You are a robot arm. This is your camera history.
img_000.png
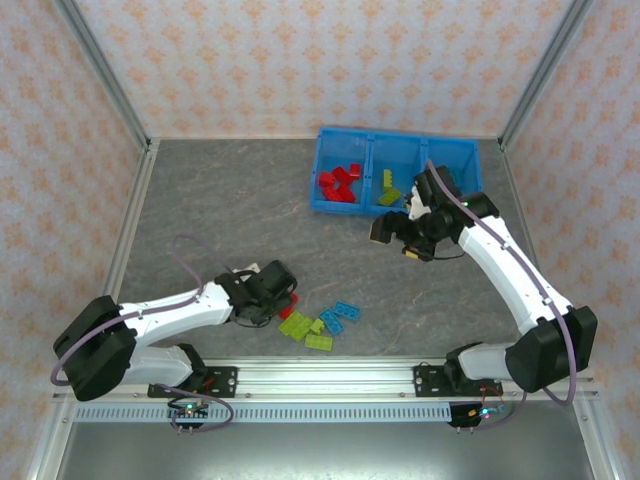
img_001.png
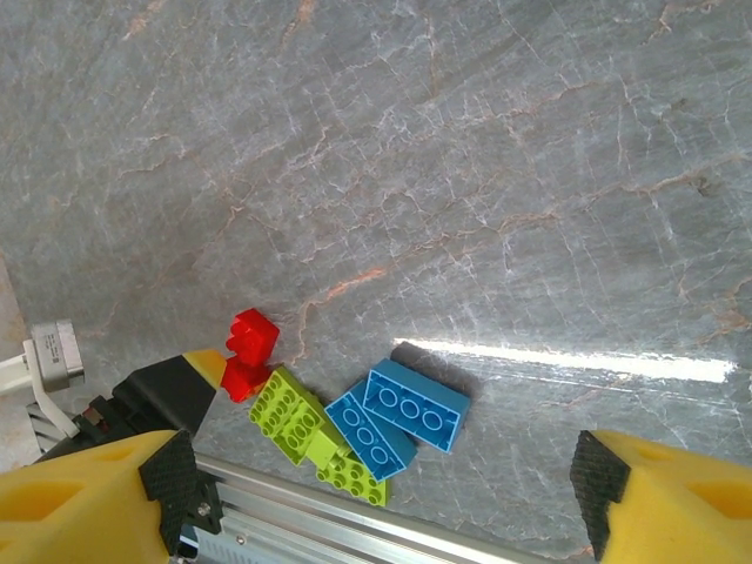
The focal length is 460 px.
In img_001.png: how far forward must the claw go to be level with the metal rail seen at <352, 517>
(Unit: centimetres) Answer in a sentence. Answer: Only counting the approach direction, the metal rail seen at <352, 517> is forward of the fingertip plane by 18.5 cm.
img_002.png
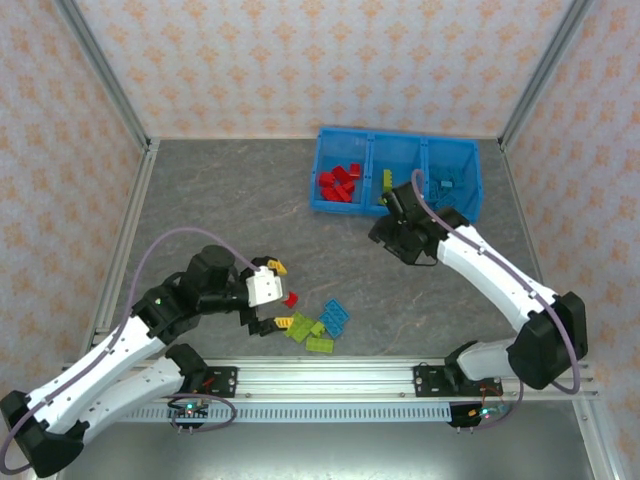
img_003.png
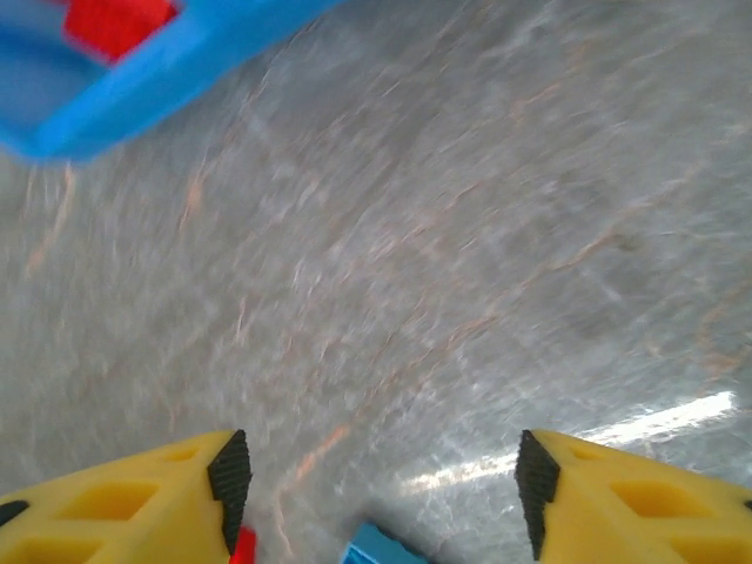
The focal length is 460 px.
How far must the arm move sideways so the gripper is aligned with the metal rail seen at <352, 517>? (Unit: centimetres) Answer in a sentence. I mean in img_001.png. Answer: The left/right displacement of the metal rail seen at <352, 517> relative to the tool tip is 2.3 cm to the left.
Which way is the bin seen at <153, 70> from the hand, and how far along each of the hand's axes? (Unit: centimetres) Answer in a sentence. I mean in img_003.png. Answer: The displacement from the fingertips to the bin seen at <153, 70> in the end-effector frame is 10.5 cm to the left, 6.7 cm up and 16.2 cm forward.
